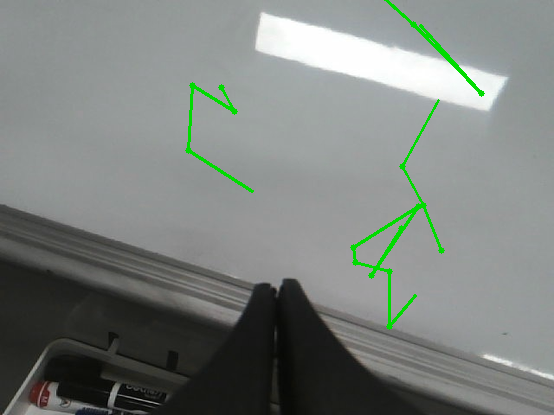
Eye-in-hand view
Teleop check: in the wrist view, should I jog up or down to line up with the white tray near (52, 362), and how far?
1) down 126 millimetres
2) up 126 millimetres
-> 1
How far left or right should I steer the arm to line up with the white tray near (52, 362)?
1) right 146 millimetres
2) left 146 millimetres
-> 2
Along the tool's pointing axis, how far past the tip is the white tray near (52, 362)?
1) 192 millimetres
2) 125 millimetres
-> 2
